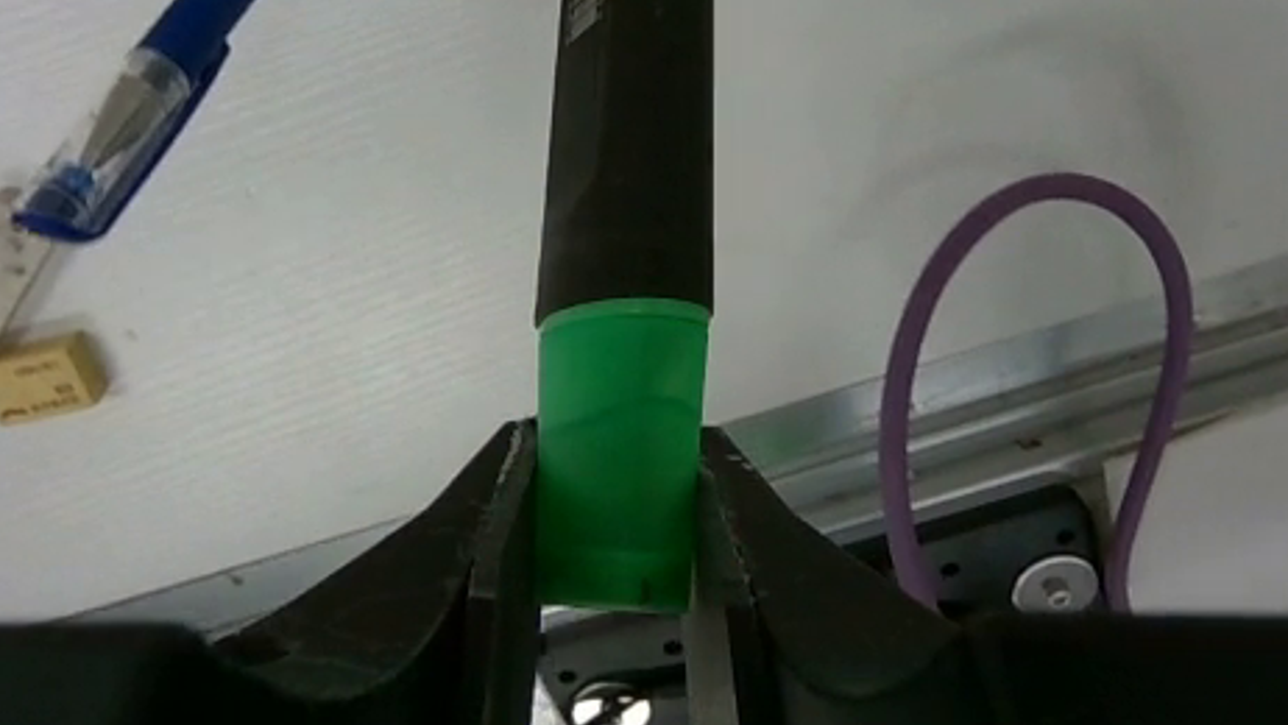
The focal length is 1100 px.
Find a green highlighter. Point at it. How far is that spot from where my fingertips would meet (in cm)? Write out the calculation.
Where the fingertips would meet: pixel (609, 448), depth ≈ 14.9 cm
Green highlighter: pixel (628, 185), depth ≈ 12.2 cm
Forward = object depth − fingertip depth = 12.2 − 14.9 = -2.7 cm
Right of the fingertips ≈ 0.2 cm
Down from the fingertips ≈ -3.3 cm
Distance = √(forward² + right² + down²) = √((-2.7)² + 0.2² + (-3.3)²) = 4.3 cm
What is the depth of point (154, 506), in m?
0.37
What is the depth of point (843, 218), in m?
0.32
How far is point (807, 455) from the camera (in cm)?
37.0
